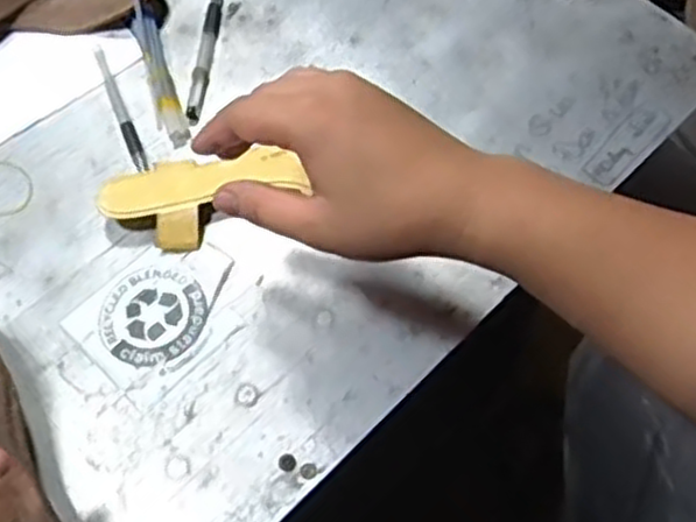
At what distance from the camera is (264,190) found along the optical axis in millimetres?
462

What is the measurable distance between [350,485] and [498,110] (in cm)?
49.1

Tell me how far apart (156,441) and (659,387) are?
311mm

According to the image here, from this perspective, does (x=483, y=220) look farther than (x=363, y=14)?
No

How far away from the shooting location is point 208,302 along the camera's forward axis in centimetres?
59.3

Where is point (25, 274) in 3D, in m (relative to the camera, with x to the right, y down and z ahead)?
(-0.222, 0.008, 0.612)

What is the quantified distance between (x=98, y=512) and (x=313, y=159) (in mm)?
265

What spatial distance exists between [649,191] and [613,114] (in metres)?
0.145

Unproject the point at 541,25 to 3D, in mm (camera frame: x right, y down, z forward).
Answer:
(160, -195, 678)

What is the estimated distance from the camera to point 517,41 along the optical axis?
26.56 inches

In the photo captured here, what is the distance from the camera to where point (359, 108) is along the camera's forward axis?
1.423ft

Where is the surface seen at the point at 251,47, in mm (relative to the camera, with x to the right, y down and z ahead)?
(-77, -174, 690)

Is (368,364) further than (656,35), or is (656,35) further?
(656,35)

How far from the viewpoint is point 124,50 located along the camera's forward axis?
690 mm

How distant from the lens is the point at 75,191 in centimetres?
63.9

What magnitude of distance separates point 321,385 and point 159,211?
16.8 cm

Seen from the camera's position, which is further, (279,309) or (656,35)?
(656,35)

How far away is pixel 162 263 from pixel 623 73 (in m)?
0.377

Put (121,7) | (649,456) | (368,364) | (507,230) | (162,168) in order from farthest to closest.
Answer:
(121,7), (162,168), (368,364), (649,456), (507,230)

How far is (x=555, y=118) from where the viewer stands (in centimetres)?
63.7

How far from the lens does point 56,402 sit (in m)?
0.571

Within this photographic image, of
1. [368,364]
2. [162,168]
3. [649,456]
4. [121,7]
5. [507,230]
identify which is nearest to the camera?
[507,230]

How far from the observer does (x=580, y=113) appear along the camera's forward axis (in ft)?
2.094
